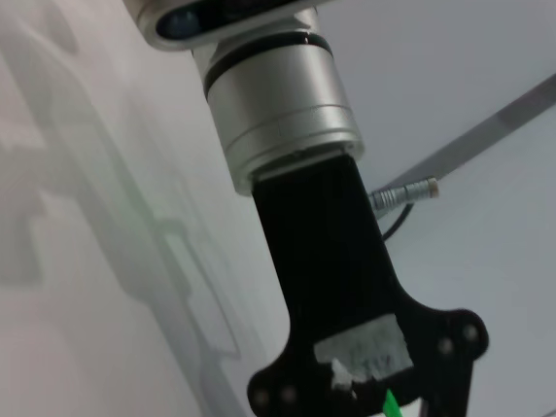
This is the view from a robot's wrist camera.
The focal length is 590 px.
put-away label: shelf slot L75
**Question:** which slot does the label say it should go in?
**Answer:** slot L75

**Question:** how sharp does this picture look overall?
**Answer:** a bit soft and blurry

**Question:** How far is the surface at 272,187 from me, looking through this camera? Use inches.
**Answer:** 9.4 inches.

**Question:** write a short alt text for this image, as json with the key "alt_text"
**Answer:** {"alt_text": "a silver and black robot arm end with a cable connector, against a pale background with soft shadows"}

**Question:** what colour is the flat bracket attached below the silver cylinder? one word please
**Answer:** black

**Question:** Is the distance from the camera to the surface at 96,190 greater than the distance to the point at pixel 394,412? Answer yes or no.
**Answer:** Yes.

